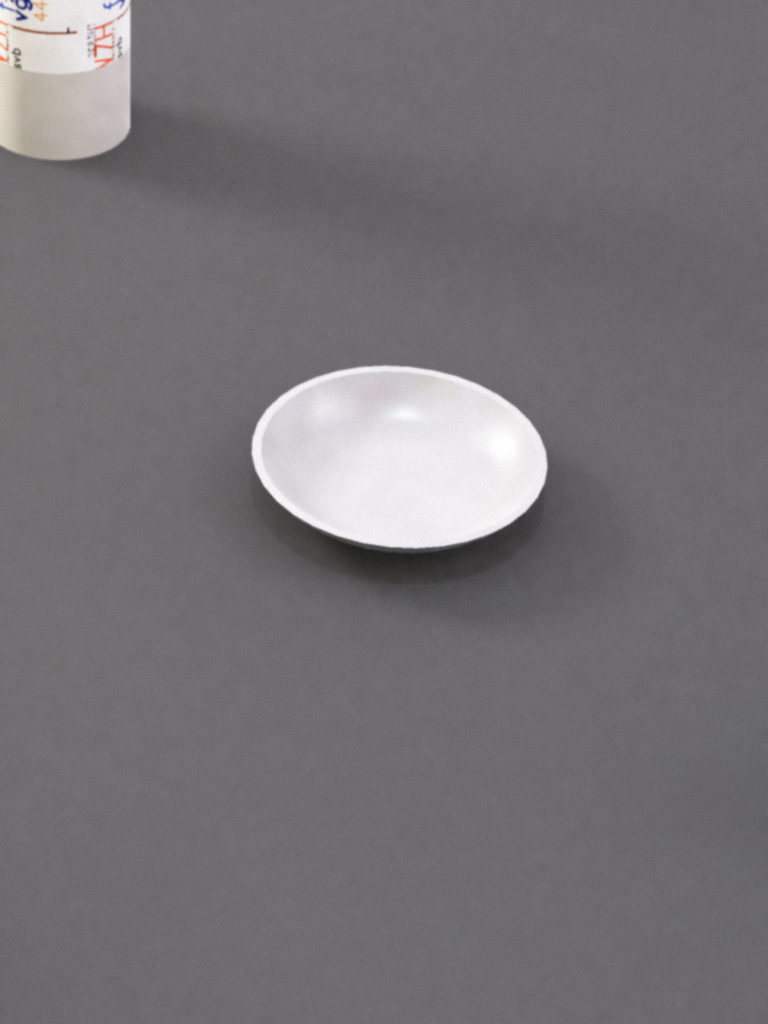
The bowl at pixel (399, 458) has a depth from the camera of 0.819 metres.
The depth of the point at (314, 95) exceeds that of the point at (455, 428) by 0.194 metres.
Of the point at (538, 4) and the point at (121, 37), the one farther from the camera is the point at (538, 4).
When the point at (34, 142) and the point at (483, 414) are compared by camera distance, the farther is the point at (34, 142).
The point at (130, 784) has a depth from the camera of 0.694 metres.
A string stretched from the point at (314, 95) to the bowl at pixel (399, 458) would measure 0.264 metres.
